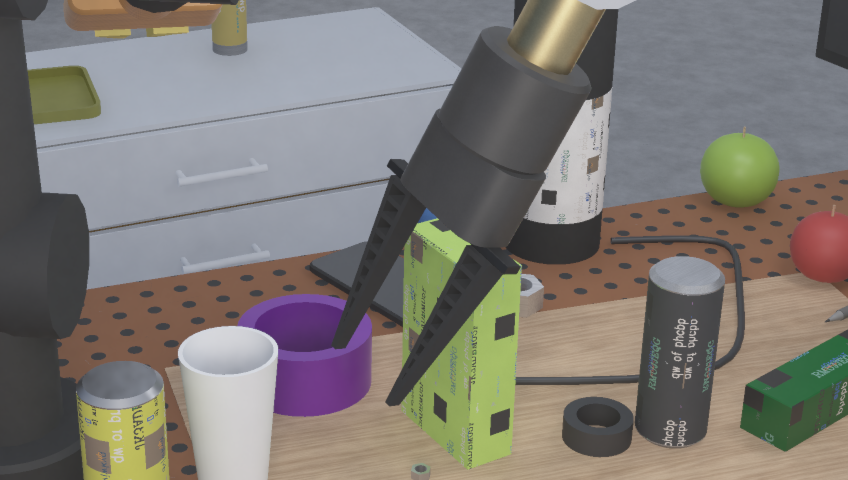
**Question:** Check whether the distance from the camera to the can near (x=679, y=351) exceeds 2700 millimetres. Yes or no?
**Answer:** No.

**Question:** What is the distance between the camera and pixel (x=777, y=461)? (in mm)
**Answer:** ~1159 millimetres.

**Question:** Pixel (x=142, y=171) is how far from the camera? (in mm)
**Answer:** ~2085 millimetres.

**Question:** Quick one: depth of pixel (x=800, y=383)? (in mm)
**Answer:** ~1180 millimetres.

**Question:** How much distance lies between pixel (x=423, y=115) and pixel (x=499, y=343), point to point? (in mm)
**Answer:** ~1156 millimetres.

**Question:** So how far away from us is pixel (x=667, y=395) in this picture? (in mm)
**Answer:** ~1147 millimetres.

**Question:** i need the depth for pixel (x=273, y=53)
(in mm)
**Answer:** ~2321 millimetres.

